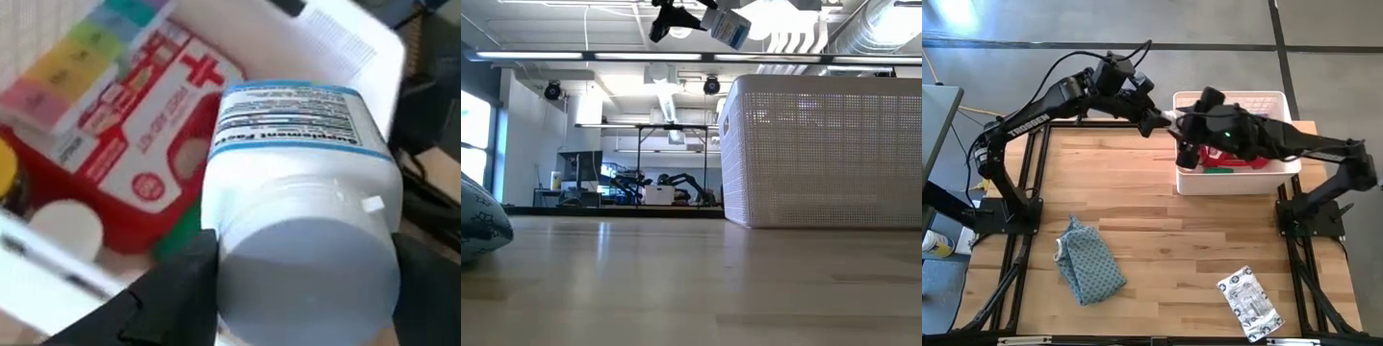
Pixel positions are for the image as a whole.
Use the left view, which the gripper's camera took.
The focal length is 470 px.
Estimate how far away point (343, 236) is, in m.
0.091
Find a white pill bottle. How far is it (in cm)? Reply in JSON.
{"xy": [286, 129], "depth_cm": 11.6}
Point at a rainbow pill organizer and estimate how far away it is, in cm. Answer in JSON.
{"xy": [84, 49], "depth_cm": 42.2}
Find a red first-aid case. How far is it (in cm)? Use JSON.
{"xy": [149, 115], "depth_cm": 44.7}
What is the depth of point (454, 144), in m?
2.440
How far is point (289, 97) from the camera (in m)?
0.136
